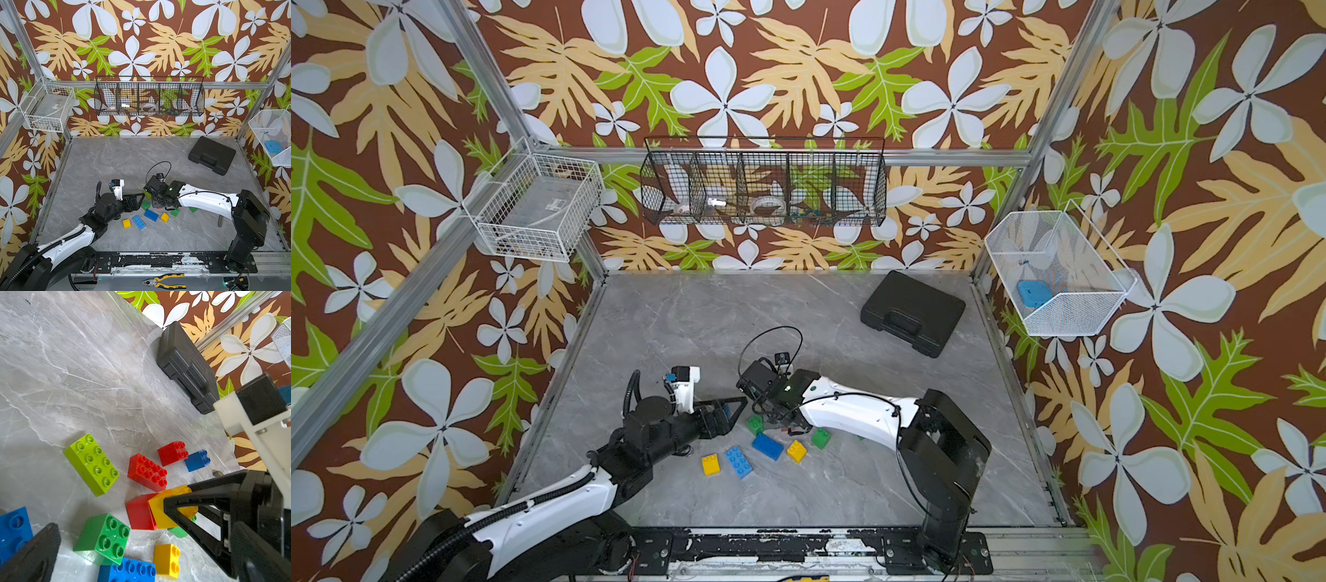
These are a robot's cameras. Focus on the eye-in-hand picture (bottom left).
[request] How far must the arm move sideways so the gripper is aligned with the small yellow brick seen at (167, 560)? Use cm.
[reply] 2.8 centimetres right.
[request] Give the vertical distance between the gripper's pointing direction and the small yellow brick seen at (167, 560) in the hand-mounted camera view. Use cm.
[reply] Approximately 14.4 centimetres down.
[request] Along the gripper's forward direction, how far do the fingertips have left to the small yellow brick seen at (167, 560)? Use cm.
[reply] The small yellow brick seen at (167, 560) is 6.8 centimetres ahead.
